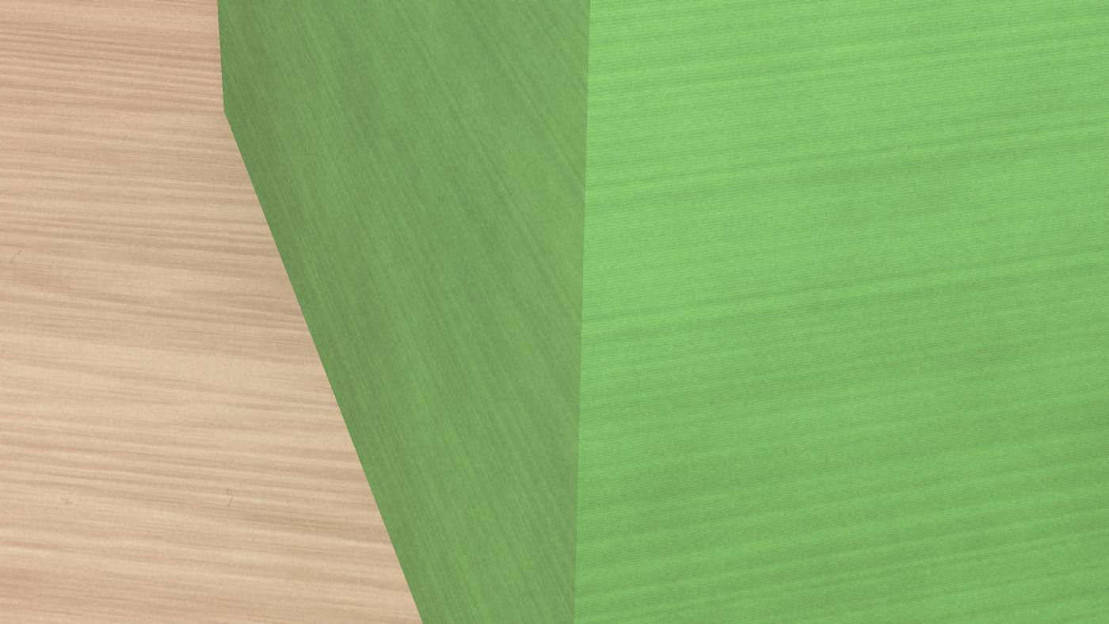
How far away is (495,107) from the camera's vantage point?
0.45 metres

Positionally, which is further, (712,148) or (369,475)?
(369,475)

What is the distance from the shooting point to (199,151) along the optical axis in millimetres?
792

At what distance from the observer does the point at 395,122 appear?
0.54 metres

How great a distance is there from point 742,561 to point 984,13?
111 mm

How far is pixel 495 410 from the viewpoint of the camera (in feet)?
1.58

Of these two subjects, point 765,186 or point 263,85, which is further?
point 263,85

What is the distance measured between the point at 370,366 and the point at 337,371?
0.05 meters

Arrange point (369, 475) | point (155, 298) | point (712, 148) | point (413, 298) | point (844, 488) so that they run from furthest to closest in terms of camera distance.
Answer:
1. point (155, 298)
2. point (369, 475)
3. point (413, 298)
4. point (844, 488)
5. point (712, 148)

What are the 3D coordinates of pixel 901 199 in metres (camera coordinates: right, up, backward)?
(0.059, 0.019, -0.414)

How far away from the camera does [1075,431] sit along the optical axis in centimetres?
45.3

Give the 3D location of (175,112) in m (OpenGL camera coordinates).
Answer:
(-0.126, 0.066, -0.815)

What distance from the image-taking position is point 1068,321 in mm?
439

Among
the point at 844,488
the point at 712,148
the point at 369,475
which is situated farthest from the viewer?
the point at 369,475

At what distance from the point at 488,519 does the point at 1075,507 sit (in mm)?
118

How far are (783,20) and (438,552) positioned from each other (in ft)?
0.68

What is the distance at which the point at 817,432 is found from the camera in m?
0.43

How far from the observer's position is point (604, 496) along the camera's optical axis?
1.408 feet

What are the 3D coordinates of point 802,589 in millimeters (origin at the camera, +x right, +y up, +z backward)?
(46, -51, -454)

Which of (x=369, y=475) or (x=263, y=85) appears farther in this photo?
(x=263, y=85)

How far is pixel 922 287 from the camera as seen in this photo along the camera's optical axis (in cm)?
42.5

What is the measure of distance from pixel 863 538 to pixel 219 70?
44.5 cm
